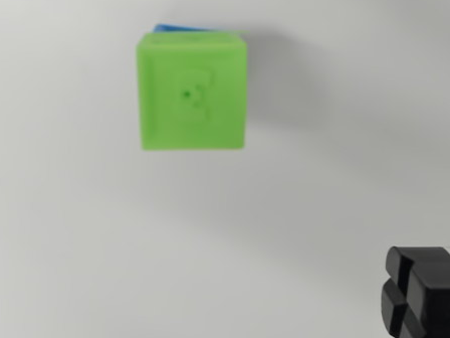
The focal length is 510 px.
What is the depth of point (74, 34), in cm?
35.4
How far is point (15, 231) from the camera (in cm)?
39.6
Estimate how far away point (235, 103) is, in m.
0.258
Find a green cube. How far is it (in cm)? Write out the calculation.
Pixel: (191, 70)
Endpoints: (139, 90), (245, 90)
Span in the image = 245 - 139 = 106 px
Actual span: about 5.4 cm
Depth = focal length * actual span / span in the image = 510 * 5.4 / 106 = 26.0 cm
